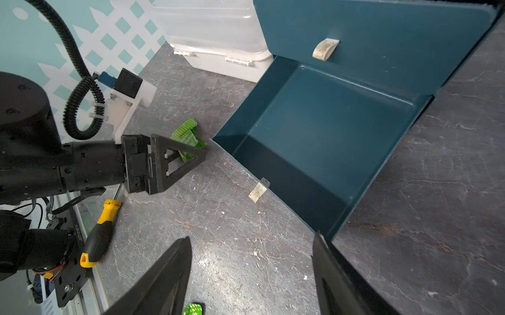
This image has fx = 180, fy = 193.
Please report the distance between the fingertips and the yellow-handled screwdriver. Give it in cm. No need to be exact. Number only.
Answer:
36
